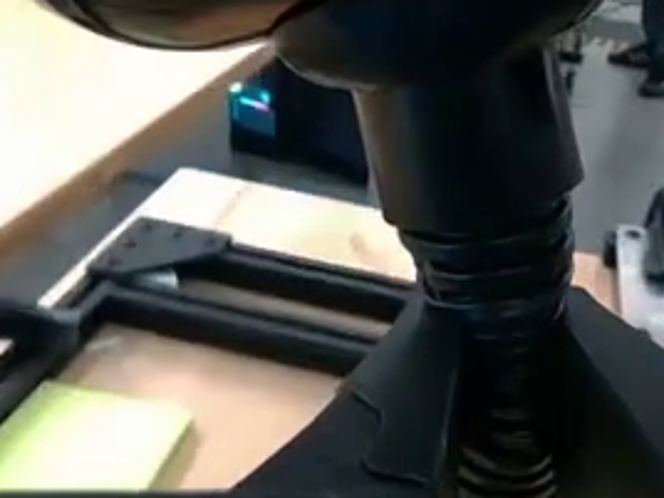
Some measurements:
depth to the point at (x=273, y=209) = 55.9cm
viewer distance to the point at (x=633, y=55) = 297.8cm
distant one of the point at (x=139, y=427), the point at (x=164, y=95) = the point at (x=164, y=95)
camera range to the point at (x=305, y=236) = 52.9cm
